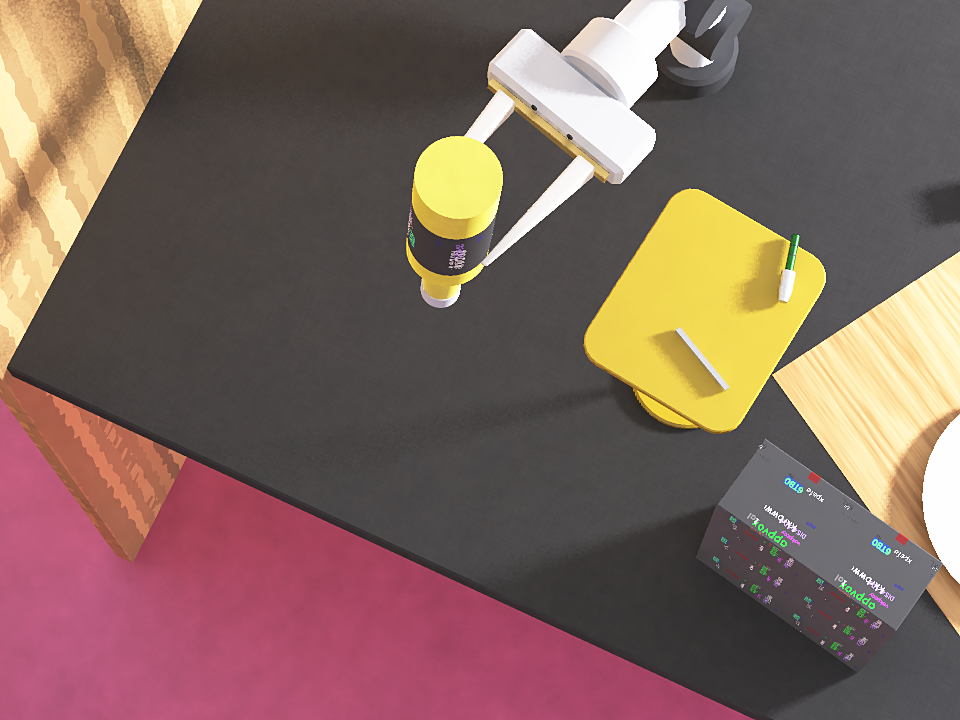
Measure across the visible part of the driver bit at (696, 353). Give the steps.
Physical size ≈ 5.8 cm
Edges: (677, 329), (726, 389)
Size in the image = √((726 − 677)² + (389 − 329)²) = 77 px
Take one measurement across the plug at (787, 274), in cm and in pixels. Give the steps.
Physical size ≈ 5.5 cm
Edges: (782, 302), (796, 234)
Size in the image = √((796 − 782)² + (302 − 234)²) = 69 px
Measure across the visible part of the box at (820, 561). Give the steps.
Physical size ≈ 15.6 cm
Edges: (724, 494), (903, 619)
Size in the image = √((903 − 724)² + (619 − 494)²) = 218 px
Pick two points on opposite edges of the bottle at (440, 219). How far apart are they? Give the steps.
Physical size ≈ 5.9 cm
Edges: (409, 213), (492, 230)
Size in the image = √((492 − 409)² + (230 − 213)²) = 85 px
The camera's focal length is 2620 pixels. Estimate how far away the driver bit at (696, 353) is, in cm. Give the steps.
Depth = focal length × physical size / size in the image = 2620 × 5.8 / 77 = 197.4 cm
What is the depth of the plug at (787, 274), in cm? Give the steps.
Depth = focal length × physical size / size in the image = 2620 × 5.5 / 69 = 208.8 cm
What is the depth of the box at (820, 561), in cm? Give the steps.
Depth = focal length × physical size / size in the image = 2620 × 15.6 / 218 = 187.5 cm
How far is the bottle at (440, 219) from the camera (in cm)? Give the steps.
Depth = focal length × physical size / size in the image = 2620 × 5.9 / 85 = 181.9 cm
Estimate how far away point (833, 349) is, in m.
2.15
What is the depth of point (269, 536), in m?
2.94
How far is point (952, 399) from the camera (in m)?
2.14
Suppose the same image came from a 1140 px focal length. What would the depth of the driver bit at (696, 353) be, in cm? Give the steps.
Depth = focal length × physical size / size in the image = 1140 × 5.8 / 77 = 85.9 cm
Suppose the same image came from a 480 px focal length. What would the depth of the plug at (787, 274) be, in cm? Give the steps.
Depth = focal length × physical size / size in the image = 480 × 5.5 / 69 = 38.3 cm
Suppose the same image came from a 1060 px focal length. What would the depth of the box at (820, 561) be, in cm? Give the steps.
Depth = focal length × physical size / size in the image = 1060 × 15.6 / 218 = 75.9 cm
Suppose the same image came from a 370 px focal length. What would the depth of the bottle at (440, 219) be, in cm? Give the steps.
Depth = focal length × physical size / size in the image = 370 × 5.9 / 85 = 25.7 cm
